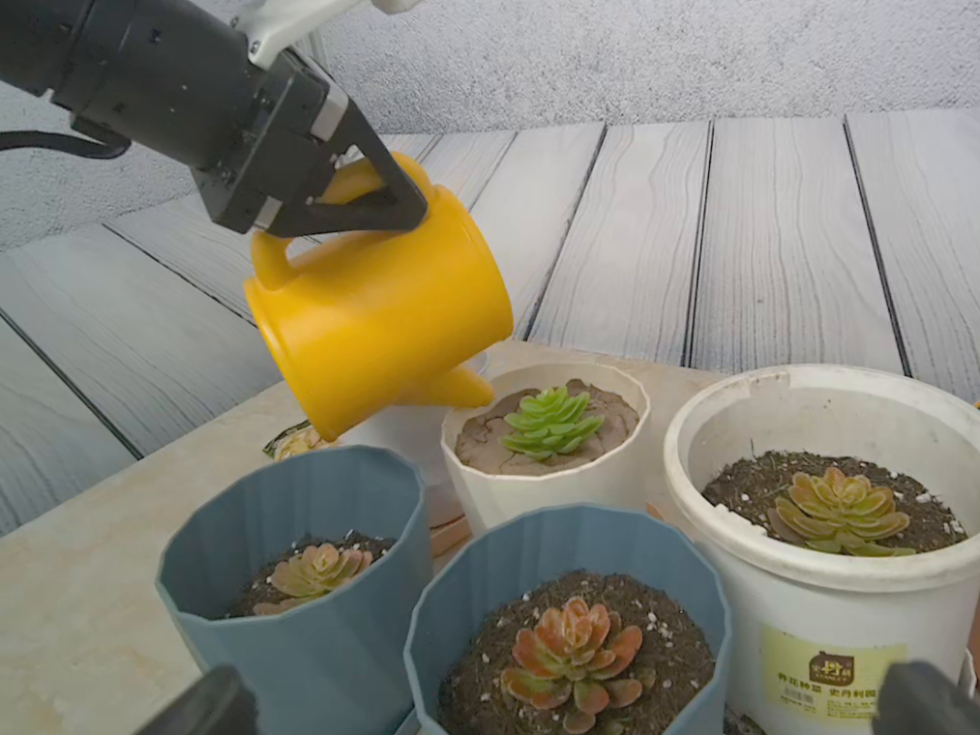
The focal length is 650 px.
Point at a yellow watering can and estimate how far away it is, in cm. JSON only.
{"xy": [375, 311], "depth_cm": 33.0}
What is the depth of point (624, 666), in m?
0.27
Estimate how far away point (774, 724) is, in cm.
31.7
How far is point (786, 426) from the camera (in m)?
0.39
